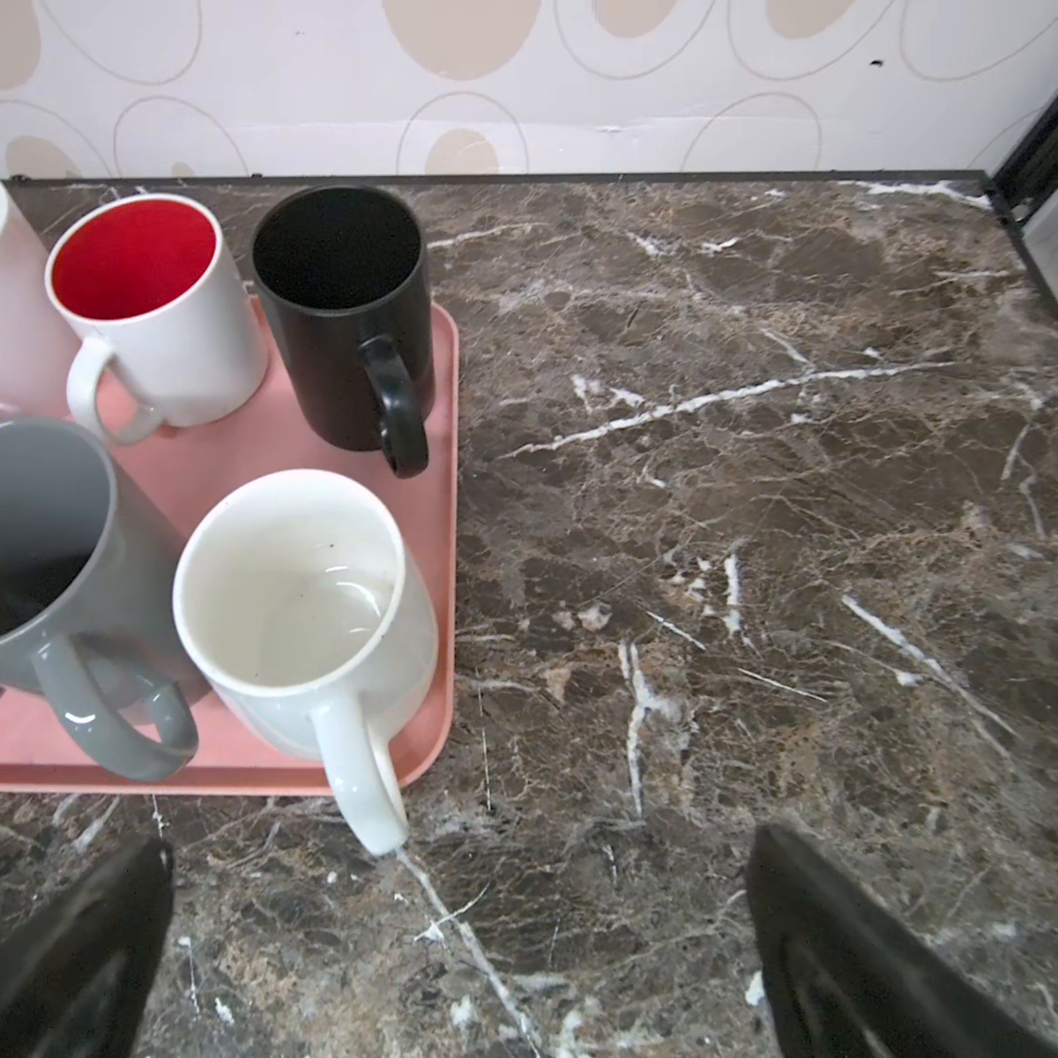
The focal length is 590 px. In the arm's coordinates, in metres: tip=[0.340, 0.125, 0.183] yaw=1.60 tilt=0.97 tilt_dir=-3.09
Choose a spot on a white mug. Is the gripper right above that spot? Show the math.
White mug: at (299, 603)
Where the gripper would land: (474, 872)
Error right in the image ≈ -0.085 m
Error up in the image ≈ 0.109 m
Image right, in the arm's axes = (cos(yaw), sin(yaw)) = (cos(1.60), sin(1.60)) = (-0.029, 1.000)
Image up, in the arm's axes = (-sin(yaw), cos(yaw)) = (-1.000, -0.029)
Move = error right · image right + error up · image up = -0.085 · (-0.029, 1.000) + 0.109 · (-1.000, -0.029) = (-0.107, -0.088) m
New position = tip + move = (0.340, 0.125) + (-0.107, -0.088) = (0.233, 0.037) m
Distance to move = √((-0.107)² + (-0.088)²) = 0.139 m
Lined up (within 0.02 m)? 0.139 ≥ 0.02, so no
